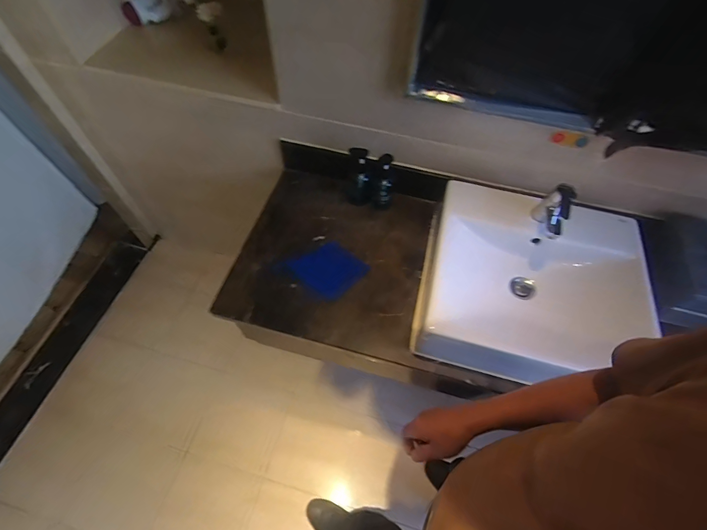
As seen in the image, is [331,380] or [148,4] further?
[331,380]

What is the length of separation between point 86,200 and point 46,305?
52.1 centimetres

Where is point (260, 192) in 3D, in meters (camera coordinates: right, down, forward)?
(-0.341, -0.265, 1.293)

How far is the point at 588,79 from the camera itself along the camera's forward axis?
2.106 ft

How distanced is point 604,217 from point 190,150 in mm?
1265

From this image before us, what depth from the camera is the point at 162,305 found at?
1.586 metres

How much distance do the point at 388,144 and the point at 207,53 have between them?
65.2cm

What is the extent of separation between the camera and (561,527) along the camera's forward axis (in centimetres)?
24.2

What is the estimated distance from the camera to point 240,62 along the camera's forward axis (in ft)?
3.478

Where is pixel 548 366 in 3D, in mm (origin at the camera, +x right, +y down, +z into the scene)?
(369, 193, 666)

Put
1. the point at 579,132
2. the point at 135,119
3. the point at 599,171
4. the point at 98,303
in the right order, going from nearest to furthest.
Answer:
the point at 579,132 < the point at 599,171 < the point at 135,119 < the point at 98,303

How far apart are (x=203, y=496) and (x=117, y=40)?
58.71 inches

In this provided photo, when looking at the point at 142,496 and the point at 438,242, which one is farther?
the point at 142,496

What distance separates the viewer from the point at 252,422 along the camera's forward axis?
129.3 centimetres

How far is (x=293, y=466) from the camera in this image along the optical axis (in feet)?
4.100

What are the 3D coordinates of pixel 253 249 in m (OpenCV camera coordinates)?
(-0.261, -0.040, 0.925)

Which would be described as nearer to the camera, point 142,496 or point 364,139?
point 364,139

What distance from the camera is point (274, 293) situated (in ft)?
2.860

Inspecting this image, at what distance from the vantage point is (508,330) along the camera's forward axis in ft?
2.662

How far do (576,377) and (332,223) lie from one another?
67.1 cm

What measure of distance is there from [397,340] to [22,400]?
1.487 meters

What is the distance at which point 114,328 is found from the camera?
150.1 centimetres

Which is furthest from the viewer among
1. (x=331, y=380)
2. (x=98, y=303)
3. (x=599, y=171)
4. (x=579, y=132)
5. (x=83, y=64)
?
(x=98, y=303)
